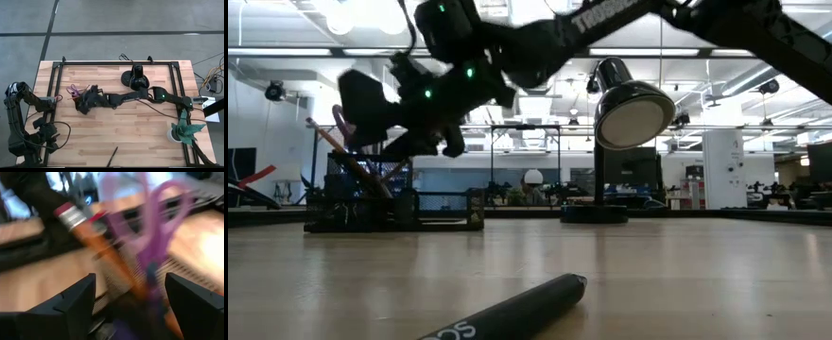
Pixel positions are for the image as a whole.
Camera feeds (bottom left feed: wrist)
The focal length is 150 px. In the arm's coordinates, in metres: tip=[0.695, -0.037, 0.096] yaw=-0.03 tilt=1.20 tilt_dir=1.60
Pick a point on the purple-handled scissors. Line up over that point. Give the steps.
Purple-handled scissors: at (150, 232)
Spot straight below the gripper: (140, 334)
Offset right in the image ~ 0.015 m
Offset up in the image ~ 0.027 m
Image right, in the arm's axes = (cos(yaw), sin(yaw)) = (cos(-0.03), sin(-0.03)) = (1.000, -0.030)
Image up, in the arm's axes = (-sin(yaw), cos(yaw)) = (0.030, 1.000)
Move = offset right * image right + offset up * image up = 0.015 * (1.000, -0.030) + 0.027 * (0.030, 1.000) = (0.016, 0.027) m
New position = tip + move = (0.695, -0.037) + (0.016, 0.027) = (0.711, -0.010) m
Length of the move = sqrt(0.016**2 + 0.027**2) = 0.031 m
Already lined up (within 0.02 m)? 0.031 >= 0.02, so no
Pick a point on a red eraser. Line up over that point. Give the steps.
Red eraser: at (64, 209)
Spot straight below the gripper: (140, 334)
Offset right in the image ~ -0.099 m
Offset up in the image ~ 0.152 m
Image right, in the arm's axes = (cos(yaw), sin(yaw)) = (cos(-0.03), sin(-0.03)) = (1.000, -0.030)
Image up, in the arm's axes = (-sin(yaw), cos(yaw)) = (0.030, 1.000)
Move = offset right * image right + offset up * image up = -0.099 * (1.000, -0.030) + 0.152 * (0.030, 1.000) = (-0.094, 0.155) m
New position = tip + move = (0.695, -0.037) + (-0.094, 0.155) = (0.601, 0.118) m
Length of the move = sqrt((-0.094)**2 + 0.155**2) = 0.181 m
Already lined up (within 0.02 m)? 0.181 >= 0.02, so no
